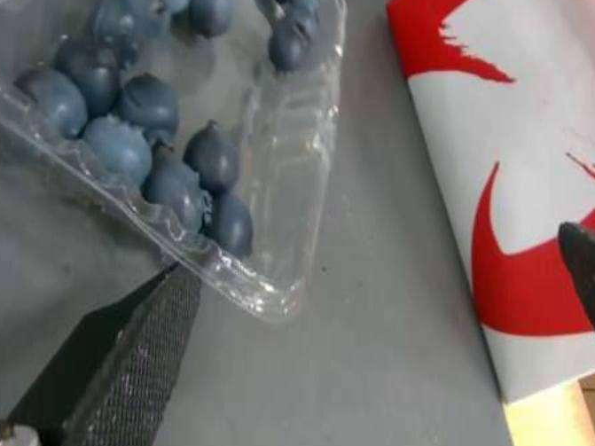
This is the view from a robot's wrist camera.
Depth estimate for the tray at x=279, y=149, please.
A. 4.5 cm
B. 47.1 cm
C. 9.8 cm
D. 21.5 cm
D

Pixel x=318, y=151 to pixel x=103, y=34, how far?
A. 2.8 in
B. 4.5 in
B

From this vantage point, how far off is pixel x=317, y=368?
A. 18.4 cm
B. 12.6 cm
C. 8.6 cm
A

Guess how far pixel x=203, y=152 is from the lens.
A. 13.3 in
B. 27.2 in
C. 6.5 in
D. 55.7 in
C

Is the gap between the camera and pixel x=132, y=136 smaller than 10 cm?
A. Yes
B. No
B

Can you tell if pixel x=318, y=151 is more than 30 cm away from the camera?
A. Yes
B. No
B

